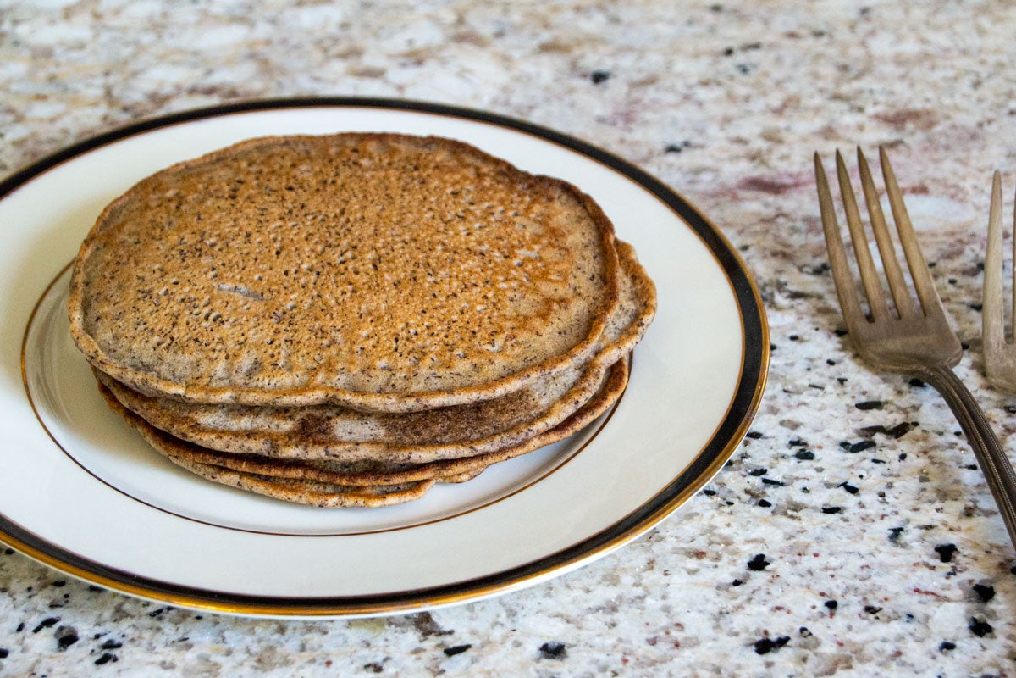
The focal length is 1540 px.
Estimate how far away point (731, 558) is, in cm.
31.6
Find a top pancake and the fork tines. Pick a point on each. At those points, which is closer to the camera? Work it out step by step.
Top pancake: at (345, 275), depth ≈ 33.5 cm
Fork tines: at (880, 240), depth ≈ 38.0 cm
Comparison: 33.5 < 38.0
Closer: top pancake
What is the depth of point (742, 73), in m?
0.51
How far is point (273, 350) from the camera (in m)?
0.32
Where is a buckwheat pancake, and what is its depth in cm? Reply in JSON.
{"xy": [410, 429], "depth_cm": 31.6}
